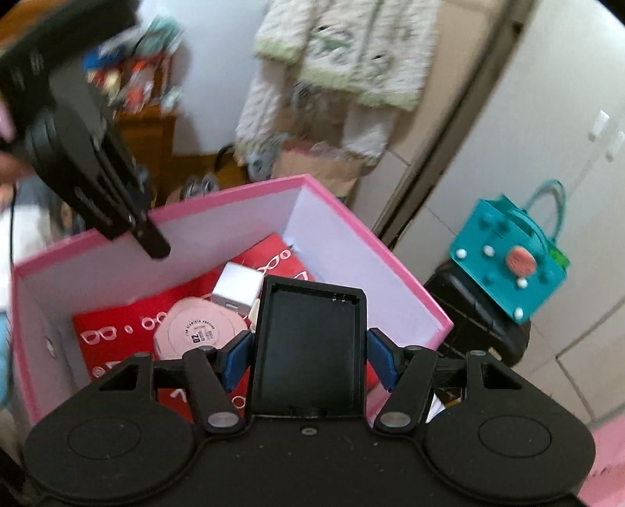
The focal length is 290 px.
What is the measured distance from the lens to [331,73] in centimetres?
70.4

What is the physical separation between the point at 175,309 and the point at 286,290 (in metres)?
0.145

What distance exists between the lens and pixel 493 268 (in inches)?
25.17

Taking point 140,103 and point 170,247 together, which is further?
point 140,103

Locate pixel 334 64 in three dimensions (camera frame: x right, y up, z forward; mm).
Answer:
(75, 595, 684)

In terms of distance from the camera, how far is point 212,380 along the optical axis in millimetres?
73

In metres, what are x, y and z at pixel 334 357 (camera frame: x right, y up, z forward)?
(0.011, -0.038, 0.125)

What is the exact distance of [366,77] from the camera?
75.7cm

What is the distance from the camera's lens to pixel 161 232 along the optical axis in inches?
8.36

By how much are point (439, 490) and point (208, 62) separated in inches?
57.69

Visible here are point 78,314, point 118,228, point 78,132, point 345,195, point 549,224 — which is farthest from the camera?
point 345,195

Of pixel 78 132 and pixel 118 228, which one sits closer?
pixel 78 132

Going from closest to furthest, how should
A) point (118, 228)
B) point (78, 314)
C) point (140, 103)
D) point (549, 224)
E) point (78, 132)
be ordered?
point (78, 132)
point (118, 228)
point (78, 314)
point (549, 224)
point (140, 103)

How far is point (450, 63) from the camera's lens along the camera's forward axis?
70.5 cm

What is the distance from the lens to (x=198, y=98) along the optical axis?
1.139 meters

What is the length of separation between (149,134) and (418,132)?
38.81 inches

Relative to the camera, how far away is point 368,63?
28.33 inches

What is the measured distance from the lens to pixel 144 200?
180mm

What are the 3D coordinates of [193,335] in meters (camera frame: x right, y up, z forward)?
(-0.096, -0.054, 0.224)

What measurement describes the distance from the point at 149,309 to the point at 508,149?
0.909m

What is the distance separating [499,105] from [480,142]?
13.8cm

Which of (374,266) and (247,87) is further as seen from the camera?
(247,87)

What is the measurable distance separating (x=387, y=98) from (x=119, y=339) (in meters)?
0.977
